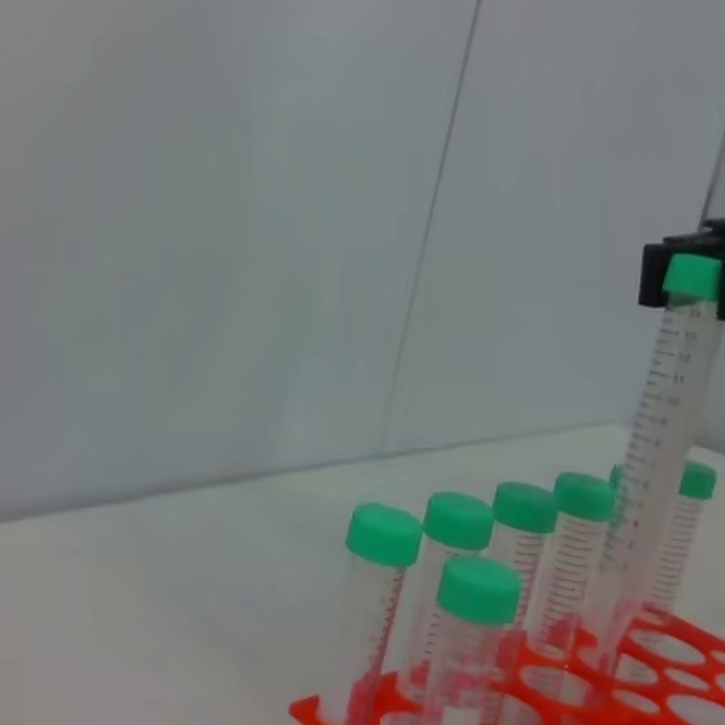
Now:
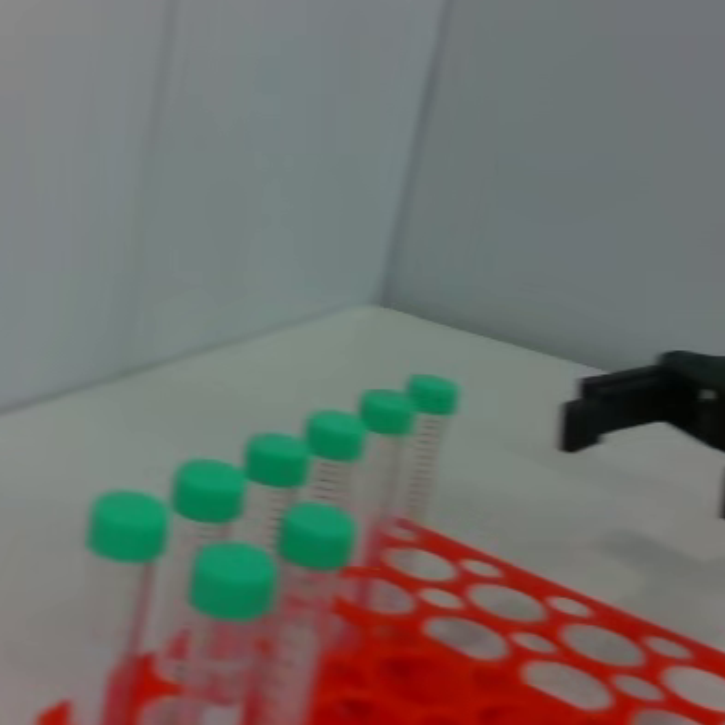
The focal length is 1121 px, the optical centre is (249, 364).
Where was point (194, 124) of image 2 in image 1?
[465, 227]
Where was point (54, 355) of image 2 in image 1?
[315, 431]
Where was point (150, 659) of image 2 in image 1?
[394, 678]
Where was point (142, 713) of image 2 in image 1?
[385, 722]
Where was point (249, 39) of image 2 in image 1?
[525, 152]
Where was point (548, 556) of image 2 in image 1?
out of view
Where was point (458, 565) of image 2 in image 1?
[707, 654]
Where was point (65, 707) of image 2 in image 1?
[314, 701]
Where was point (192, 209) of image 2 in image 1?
[457, 307]
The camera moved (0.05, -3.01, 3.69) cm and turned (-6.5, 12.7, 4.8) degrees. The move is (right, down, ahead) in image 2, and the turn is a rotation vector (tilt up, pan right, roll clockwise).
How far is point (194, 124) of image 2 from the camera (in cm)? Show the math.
In image 1: (465, 227)
Lens distortion: small
Corrected for the turn = (465, 227) rotated by (6.5, -12.7, -4.8) degrees = (198, 91)
Disparity in y = 91 - 124 = -33 px
Pixels from centre = 91 - 364 = -273 px
Depth = (focal length * move down - pixels from centre * move ahead) / disparity = (1121 * (-3.01) - (-273) * 3.69) / (-33) = (-3374.21 - (-1007.37)) / (-33) = -2366.84 / (-33) = 71.7 cm
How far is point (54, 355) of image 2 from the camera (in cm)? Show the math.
In image 1: (315, 431)
Lens distortion: small
Corrected for the turn = (315, 431) rotated by (6.5, -12.7, -4.8) degrees = (65, 308)
Disparity in y = 308 - 355 = -47 px
Pixels from centre = 308 - 364 = -56 px
Depth = (focal length * move down - pixels from centre * move ahead) / disparity = (1121 * (-3.01) - (-56) * 3.69) / (-47) = (-3374.21 - (-206.64)) / (-47) = -3167.57 / (-47) = 67.4 cm
